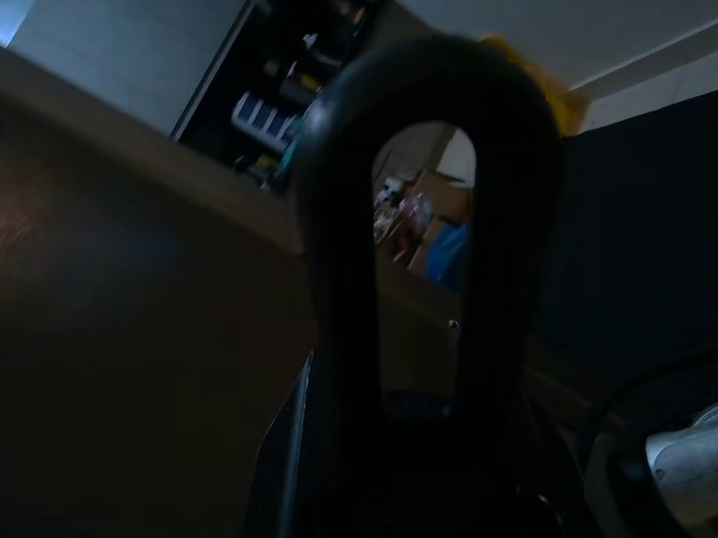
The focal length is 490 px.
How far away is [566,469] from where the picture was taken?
0.227 ft

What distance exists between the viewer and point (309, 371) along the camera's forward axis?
0.258ft

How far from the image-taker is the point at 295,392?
0.260 feet

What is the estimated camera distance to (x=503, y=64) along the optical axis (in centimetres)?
5.6

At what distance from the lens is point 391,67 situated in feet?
0.184

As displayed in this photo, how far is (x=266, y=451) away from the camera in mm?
71

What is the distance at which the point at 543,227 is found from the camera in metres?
0.064

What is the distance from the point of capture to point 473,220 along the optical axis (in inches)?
2.59

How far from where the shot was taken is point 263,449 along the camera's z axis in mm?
72
